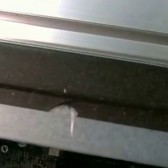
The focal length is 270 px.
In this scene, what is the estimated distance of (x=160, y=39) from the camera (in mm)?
227

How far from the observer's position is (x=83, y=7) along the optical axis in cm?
23.6

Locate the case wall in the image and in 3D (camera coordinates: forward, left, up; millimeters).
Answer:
(113, 134), at (50, -6, -10)

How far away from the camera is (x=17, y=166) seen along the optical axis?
0.205 meters

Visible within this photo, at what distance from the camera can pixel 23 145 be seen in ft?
0.669

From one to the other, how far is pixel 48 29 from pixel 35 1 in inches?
1.02

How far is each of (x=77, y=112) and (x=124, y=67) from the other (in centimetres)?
1.2

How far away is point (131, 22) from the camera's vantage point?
22.9 cm

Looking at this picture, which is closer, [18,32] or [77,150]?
[77,150]

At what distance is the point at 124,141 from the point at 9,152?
175mm

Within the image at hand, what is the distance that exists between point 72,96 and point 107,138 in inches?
0.41

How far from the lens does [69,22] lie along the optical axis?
238 millimetres

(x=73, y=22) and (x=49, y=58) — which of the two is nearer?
(x=49, y=58)

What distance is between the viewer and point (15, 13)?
0.246 meters

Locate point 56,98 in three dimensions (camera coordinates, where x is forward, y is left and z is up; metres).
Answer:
(0.052, 0.005, -0.003)

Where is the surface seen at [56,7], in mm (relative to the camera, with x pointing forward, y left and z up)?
(240, 23, 66)

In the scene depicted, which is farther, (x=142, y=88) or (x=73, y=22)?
(x=73, y=22)

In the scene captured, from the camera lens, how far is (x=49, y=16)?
0.241m
